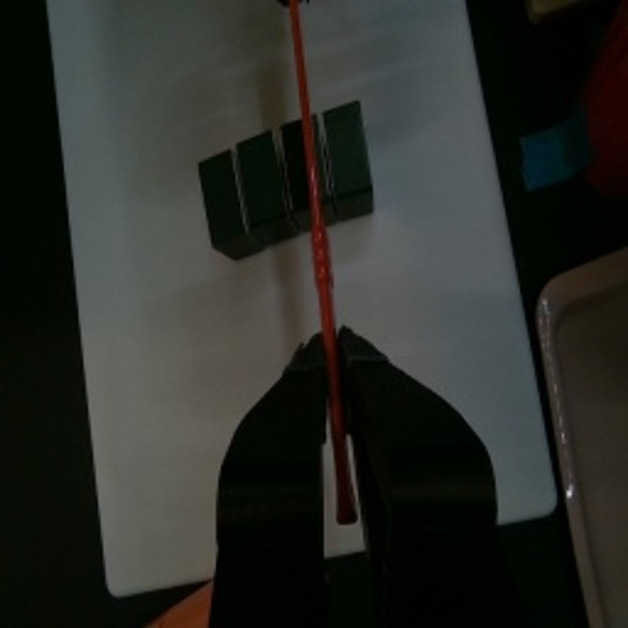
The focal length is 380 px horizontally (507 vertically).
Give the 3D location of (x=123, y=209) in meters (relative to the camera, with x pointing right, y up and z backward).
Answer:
(-0.128, 0.052, -0.253)

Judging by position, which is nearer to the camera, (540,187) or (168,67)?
(540,187)

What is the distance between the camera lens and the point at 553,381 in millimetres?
202

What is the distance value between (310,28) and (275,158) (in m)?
0.088

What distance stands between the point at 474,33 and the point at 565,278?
120 mm

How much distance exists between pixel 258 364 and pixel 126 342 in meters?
0.090

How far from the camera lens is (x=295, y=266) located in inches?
9.28

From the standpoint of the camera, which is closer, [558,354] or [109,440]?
[558,354]

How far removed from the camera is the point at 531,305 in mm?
215

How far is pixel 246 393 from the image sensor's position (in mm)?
236

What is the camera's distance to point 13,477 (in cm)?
25.9

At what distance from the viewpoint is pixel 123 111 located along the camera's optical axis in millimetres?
256

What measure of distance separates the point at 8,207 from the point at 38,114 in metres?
0.054

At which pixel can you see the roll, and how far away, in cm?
[293,180], 19.5 cm

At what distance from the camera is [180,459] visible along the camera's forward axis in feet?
0.788

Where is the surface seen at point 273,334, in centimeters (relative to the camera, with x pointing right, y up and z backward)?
(-2.6, -0.9, -23.6)

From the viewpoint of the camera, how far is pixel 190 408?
0.241 meters
